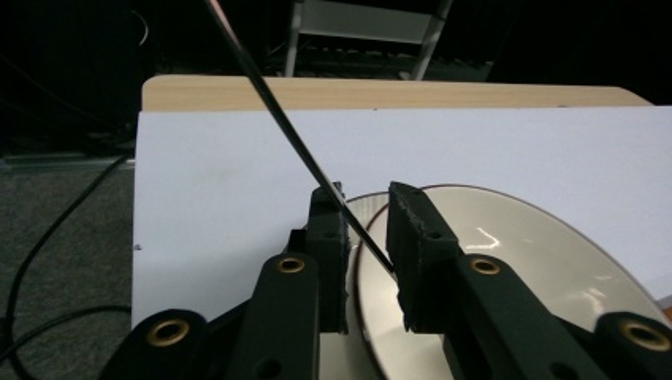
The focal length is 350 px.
[request] From where this photo was taken, how far away is the spot at pixel (241, 263) in mm? A rough figure will do.
[reply] Close to 188 millimetres.
[request] Work out whether the spot at pixel (168, 60) or the spot at pixel (351, 91) is the more distant one.
[reply] The spot at pixel (168, 60), by depth.
[request] Along the viewing direction, how far away is the spot at pixel (435, 160) in mm? A rough figure will do.
[reply] Roughly 297 millimetres.
[request] What's the distance to the spot at pixel (458, 295) from the camera position in mm? A rough figure will do.
[reply] I'd say 69 millimetres.
[request] Where along the depth axis is the spot at pixel (526, 102), counting from the camera in mm? A rough figure will do.
[reply] The depth is 484 millimetres.
[request] How far off is the spot at pixel (351, 91) from the spot at pixel (526, 102) in mm? A rough figure will do.
[reply] roughly 268 millimetres
[request] does the spot at pixel (360, 163) sit further than 160 millimetres away from the lens
(yes/no)
[reply] yes
